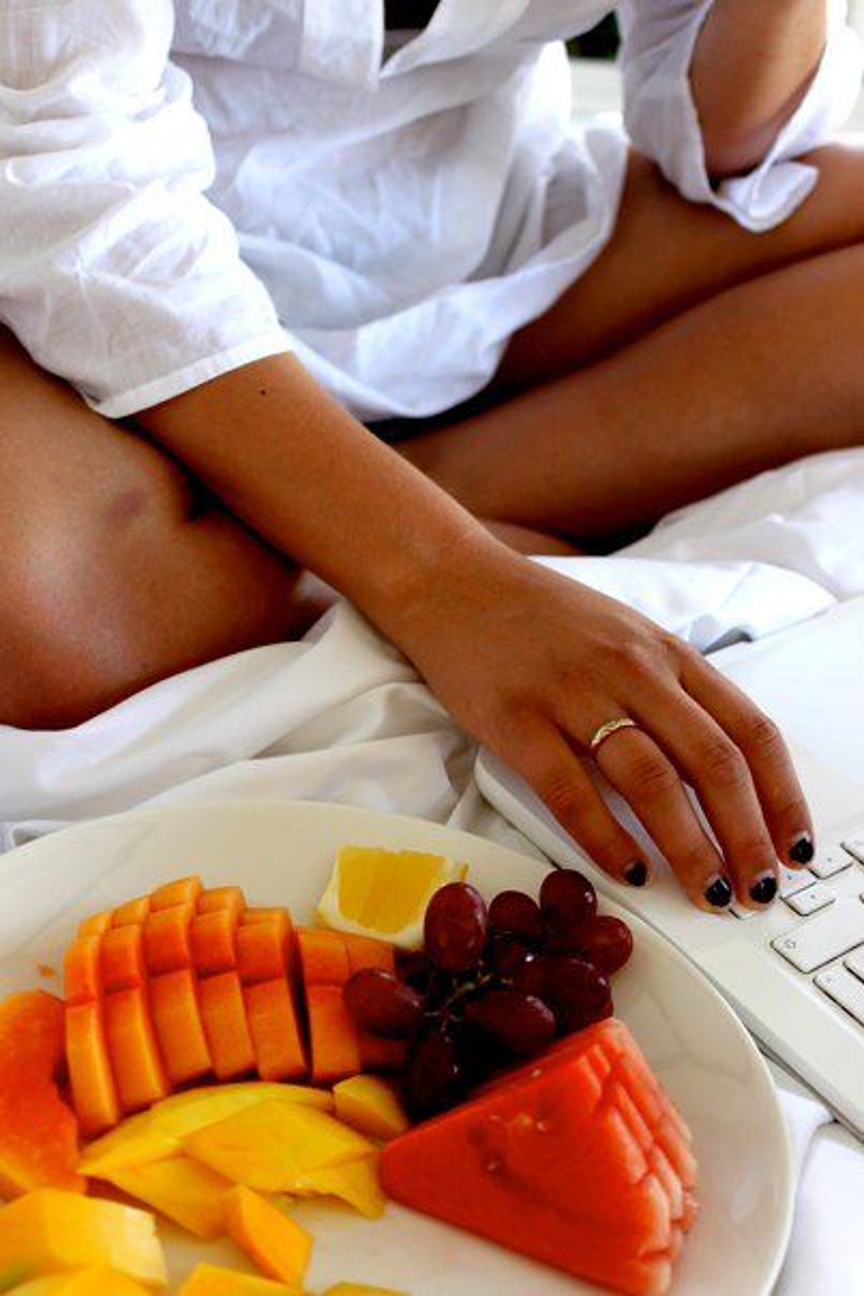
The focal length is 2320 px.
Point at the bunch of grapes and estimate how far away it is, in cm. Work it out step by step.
Pixel: (492, 983)
Opposite edges: (386, 1037), (609, 917)
Size in pixels = √((609 - 386)² + (1037 - 917)²) = 253 px
Physical size ≈ 9.4 cm
Distance = focal length × physical size / size in pixels = 2320 × 9.4 / 253 = 86.2 cm
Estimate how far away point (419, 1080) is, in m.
0.83
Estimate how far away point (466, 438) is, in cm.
129.9
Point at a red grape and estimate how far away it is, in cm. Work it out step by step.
Pixel: (513, 1022)
Opposite edges: (470, 1003), (554, 1037)
Size in pixels = √((554 - 470)² + (1037 - 1003)²) = 91 px
Physical size ≈ 3.3 cm
Distance = focal length × physical size / size in pixels = 2320 × 3.3 / 91 = 84.1 cm
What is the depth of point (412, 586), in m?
1.04
